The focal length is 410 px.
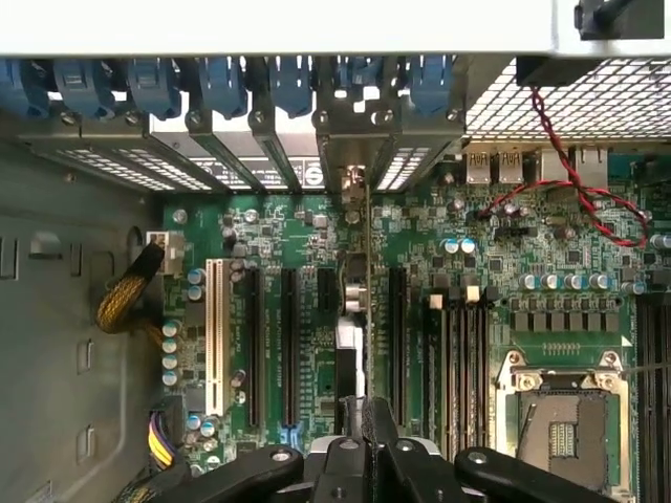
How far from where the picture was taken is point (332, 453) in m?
0.104

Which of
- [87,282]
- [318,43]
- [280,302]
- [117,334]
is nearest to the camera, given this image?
[318,43]

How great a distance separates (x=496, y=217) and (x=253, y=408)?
179mm

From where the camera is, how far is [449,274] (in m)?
0.240

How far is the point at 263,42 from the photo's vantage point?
9.0cm

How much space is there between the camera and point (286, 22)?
0.089 meters

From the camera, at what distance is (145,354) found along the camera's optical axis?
23.2 cm

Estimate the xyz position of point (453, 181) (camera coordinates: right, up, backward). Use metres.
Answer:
(0.068, 0.043, -0.237)

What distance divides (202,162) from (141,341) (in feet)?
0.371

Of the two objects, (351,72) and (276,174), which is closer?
(351,72)

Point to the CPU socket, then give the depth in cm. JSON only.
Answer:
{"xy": [561, 419], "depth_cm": 23.6}

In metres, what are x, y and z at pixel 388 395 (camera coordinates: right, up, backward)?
(0.031, -0.080, -0.237)

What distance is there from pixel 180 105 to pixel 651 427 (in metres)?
0.293

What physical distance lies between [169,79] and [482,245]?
7.34 inches

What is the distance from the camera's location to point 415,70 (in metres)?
0.116

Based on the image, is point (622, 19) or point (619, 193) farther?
point (619, 193)

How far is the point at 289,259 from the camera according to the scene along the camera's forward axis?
24.1 centimetres

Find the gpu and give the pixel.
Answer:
(351, 313)

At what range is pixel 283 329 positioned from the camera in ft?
0.783
